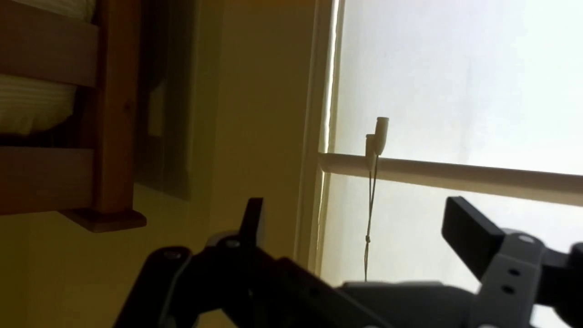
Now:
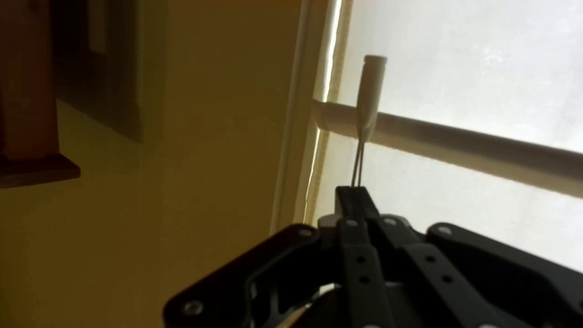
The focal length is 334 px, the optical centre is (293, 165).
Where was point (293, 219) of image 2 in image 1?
[310, 240]
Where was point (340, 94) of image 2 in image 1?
[335, 148]
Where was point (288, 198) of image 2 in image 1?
[306, 223]
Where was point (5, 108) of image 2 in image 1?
[102, 175]
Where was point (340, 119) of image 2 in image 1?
[337, 163]
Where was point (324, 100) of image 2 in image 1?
[325, 152]
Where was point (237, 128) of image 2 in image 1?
[267, 178]
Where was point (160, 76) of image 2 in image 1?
[206, 148]
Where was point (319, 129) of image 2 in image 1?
[323, 172]
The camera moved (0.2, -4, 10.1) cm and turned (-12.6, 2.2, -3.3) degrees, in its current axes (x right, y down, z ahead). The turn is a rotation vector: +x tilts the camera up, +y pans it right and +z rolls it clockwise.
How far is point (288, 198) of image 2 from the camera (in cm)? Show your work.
Same point in image 1: (306, 223)
Lens distortion: small
With the camera's turn undone = (306, 223) rotated by (12.6, -2.2, 3.3) degrees = (292, 149)
Parallax in y = 149 - 198 = -49 px
Pixels from centre = 149 - 165 = -16 px
Depth = (focal length × move down - pixels from centre × move ahead) / parallax = (334 × (-4) - (-16) × 10.1) / (-49) = (-1336 - (-161.6)) / (-49) = -1174.4 / (-49) = 24.0 cm
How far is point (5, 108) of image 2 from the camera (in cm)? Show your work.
Same point in image 1: (102, 175)
Lens distortion: small
With the camera's turn undone = (102, 175) rotated by (12.6, -2.2, 3.3) degrees = (82, 88)
Parallax in x = 82 - 5 = 77 px
Pixels from centre = 82 - 293 = -211 px
Depth = (focal length × move right - pixels from centre × move ahead) / parallax = (334 × 0.2 - (-211) × 10.1) / 77 = (66.8 - (-2131.1)) / 77 = 2197.9 / 77 = 28.5 cm
